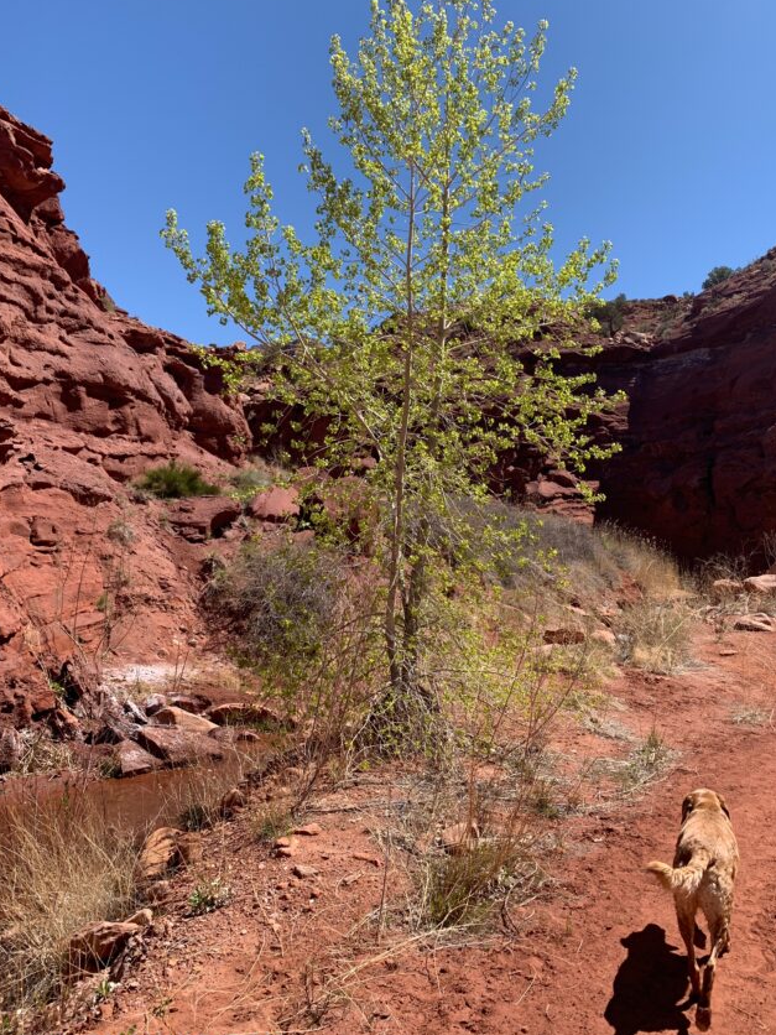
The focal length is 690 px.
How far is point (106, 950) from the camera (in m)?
3.28
